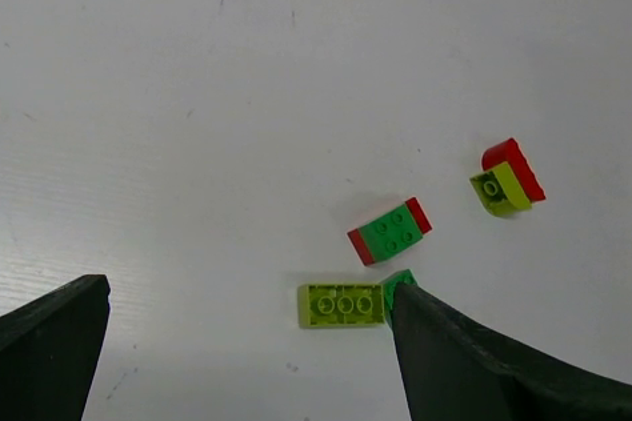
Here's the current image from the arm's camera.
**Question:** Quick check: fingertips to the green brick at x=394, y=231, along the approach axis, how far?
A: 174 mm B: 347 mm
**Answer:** A

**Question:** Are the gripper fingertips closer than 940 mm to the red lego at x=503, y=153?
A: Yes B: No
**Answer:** A

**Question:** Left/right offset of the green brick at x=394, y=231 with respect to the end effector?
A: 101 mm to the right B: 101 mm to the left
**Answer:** A

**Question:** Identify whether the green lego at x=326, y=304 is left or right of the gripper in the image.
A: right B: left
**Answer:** A

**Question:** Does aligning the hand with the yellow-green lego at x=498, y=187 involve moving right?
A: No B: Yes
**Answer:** B

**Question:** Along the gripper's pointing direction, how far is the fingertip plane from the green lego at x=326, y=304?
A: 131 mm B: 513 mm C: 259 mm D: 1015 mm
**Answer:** A

